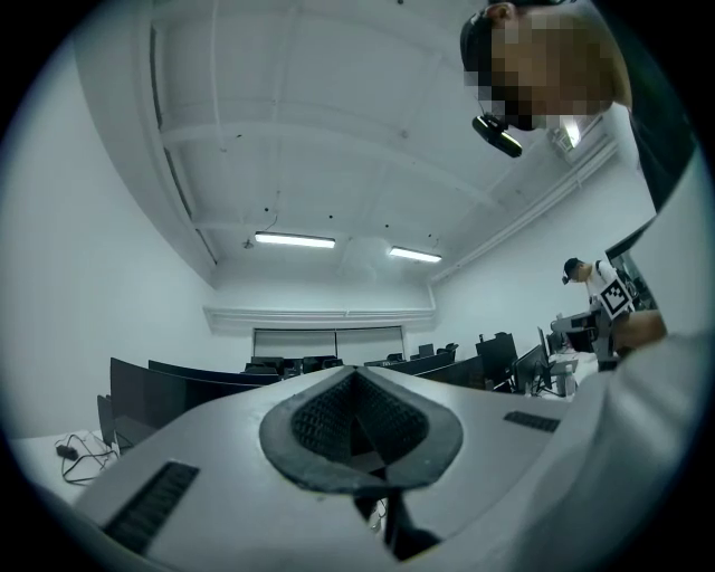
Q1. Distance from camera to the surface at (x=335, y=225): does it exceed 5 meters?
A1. No

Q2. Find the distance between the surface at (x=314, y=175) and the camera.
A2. 2.09 meters

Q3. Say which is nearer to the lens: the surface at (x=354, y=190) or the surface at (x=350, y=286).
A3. The surface at (x=354, y=190)

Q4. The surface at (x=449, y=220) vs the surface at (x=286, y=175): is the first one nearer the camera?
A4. No

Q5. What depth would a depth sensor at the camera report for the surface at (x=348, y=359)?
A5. 3.78 meters

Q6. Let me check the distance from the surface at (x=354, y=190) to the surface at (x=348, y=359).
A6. 3.51 meters

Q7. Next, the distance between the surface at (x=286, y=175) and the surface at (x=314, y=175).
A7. 0.39 meters

